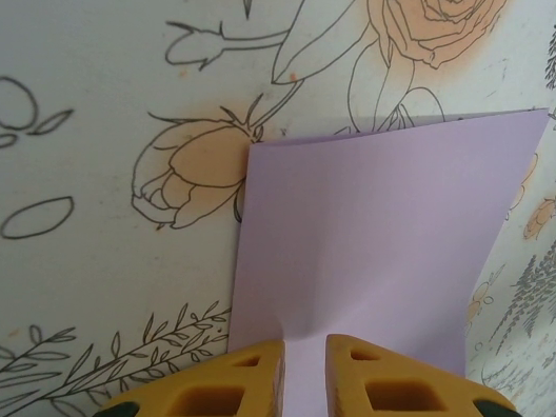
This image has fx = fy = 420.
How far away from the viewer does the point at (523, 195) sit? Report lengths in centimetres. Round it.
About 13 cm
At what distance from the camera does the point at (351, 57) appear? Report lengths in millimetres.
About 65 mm
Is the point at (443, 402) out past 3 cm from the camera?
Yes
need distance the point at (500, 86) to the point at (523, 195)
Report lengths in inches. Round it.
About 2 in
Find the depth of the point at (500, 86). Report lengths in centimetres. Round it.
About 9 cm
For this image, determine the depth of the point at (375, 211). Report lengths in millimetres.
About 87 mm
